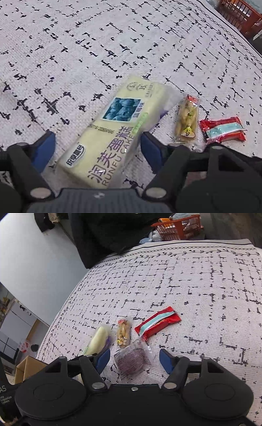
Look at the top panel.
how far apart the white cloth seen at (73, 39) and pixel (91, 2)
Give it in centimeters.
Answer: Approximately 9 centimeters.
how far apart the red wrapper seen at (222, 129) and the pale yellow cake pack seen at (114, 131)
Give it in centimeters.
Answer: Approximately 12 centimeters.
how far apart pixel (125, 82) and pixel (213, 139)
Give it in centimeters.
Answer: Approximately 11 centimeters.
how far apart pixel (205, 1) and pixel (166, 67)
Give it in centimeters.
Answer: Approximately 28 centimeters.
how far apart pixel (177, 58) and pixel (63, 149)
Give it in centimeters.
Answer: Approximately 18 centimeters.
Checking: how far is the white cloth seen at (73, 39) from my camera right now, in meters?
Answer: Approximately 0.21 meters.
